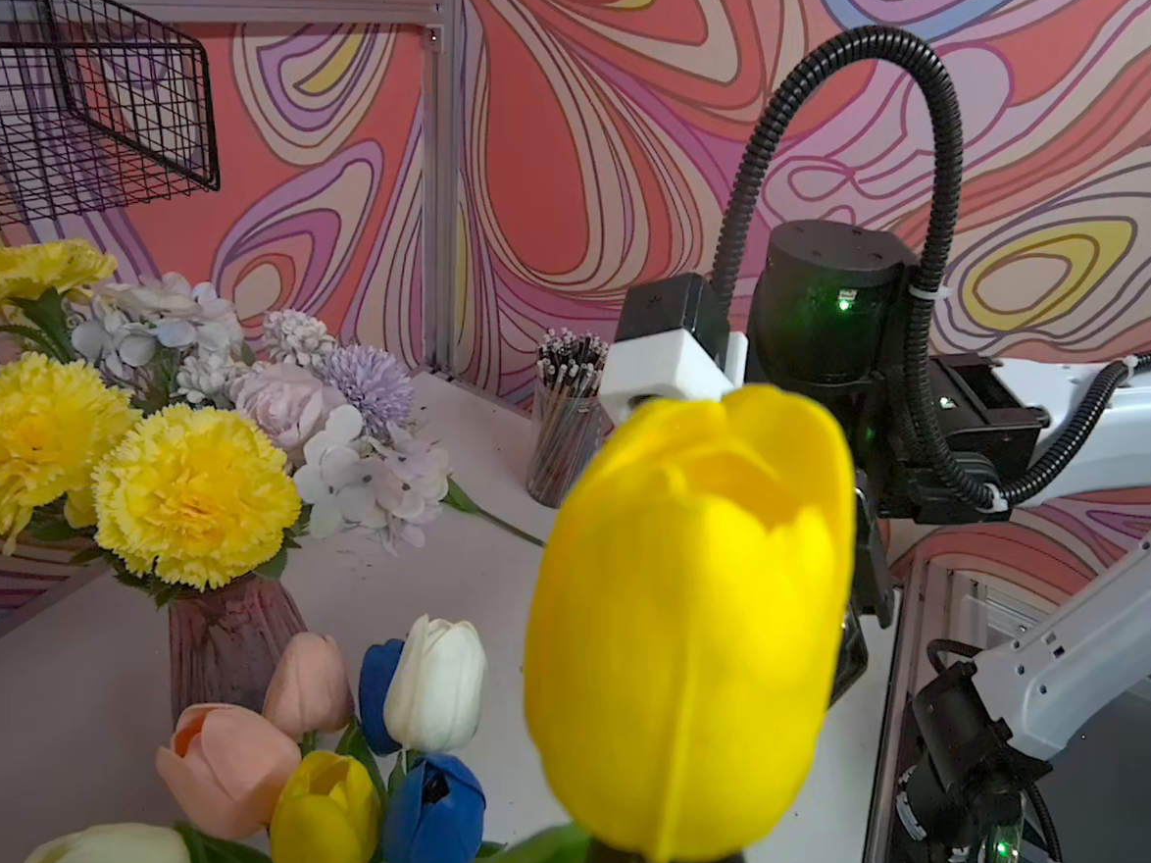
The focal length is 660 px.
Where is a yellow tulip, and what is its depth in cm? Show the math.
Position in the image: (325, 825)
Opposite edges: (276, 807), (376, 843)
Apparent span = √((376 - 276)² + (843 - 807)²) = 106 px
Physical span ≈ 3.4 cm
Distance = focal length × physical span / apparent span = 660 × 3.4 / 106 = 21.2 cm
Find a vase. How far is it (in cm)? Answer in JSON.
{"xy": [232, 625], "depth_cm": 41.6}
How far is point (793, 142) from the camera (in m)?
0.680
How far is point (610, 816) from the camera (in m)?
0.069
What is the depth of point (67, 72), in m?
0.474
